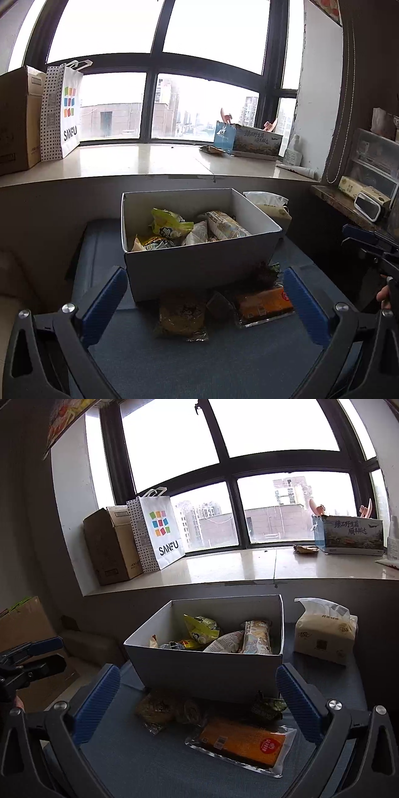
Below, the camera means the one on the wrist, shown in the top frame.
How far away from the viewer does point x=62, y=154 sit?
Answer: Approximately 59.7 cm.
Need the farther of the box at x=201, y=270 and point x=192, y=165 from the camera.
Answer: Point x=192, y=165 sits farther back.
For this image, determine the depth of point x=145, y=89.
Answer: 85.9 cm from the camera.
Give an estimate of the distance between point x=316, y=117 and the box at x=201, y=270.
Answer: approx 89.1 cm
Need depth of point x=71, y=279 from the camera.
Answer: Roughly 54.6 cm from the viewpoint.
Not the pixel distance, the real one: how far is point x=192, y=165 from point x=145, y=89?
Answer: Roughly 58.4 cm in a straight line.
